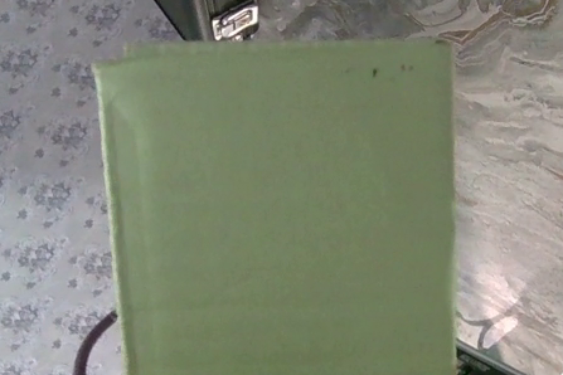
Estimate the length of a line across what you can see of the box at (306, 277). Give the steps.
True span ≈ 4.2 cm
Edges: (116, 280), (452, 276)
Span in pixels = √((452 − 116)² + (280 − 276)²) = 336 px
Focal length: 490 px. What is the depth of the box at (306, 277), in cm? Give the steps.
Distance = focal length × true span / span in pixels = 490 × 4.2 / 336 = 6.1 cm
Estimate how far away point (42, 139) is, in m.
0.672
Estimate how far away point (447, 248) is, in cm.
6.1
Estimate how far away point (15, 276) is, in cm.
67.0
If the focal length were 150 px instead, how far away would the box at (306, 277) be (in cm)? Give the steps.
Distance = focal length × true span / span in pixels = 150 × 4.2 / 336 = 1.9 cm
